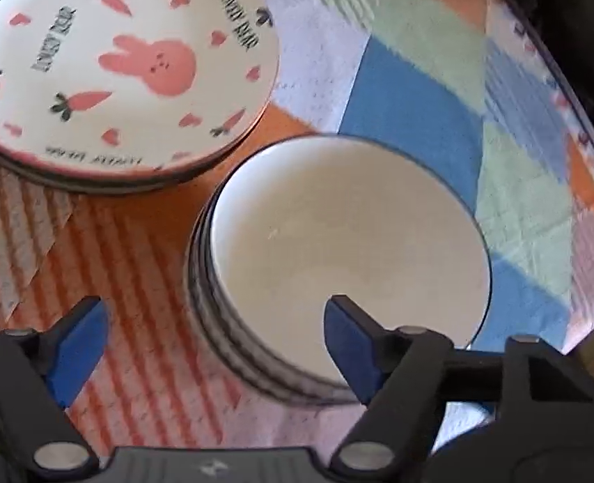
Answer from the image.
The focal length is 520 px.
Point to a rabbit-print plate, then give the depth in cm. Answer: [104, 53], 27.0 centimetres
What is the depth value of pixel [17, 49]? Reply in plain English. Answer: Pixel [17, 49] appears at a camera distance of 24.8 centimetres.
